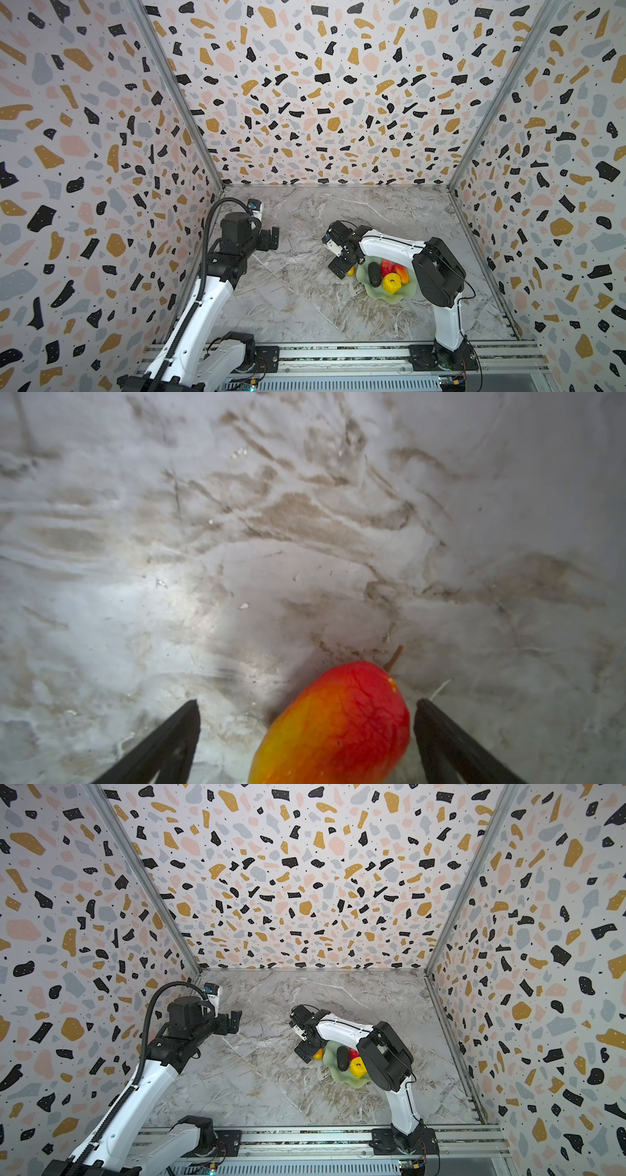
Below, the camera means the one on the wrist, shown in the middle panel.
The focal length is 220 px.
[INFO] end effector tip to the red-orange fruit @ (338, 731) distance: 2 centimeters
